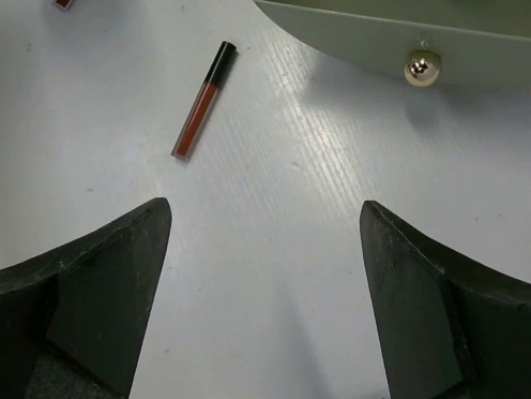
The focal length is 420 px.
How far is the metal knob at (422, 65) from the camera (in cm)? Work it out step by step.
Real size: about 2.1 cm
Edge pixels: (422, 50), (422, 86)
Size in the image = 86 - 50 = 36 px
Depth = focal length * real size / size in the image = 420 * 2.1 / 36 = 24.5 cm
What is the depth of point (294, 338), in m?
0.292
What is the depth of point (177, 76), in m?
0.360
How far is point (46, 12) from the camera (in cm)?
40.8
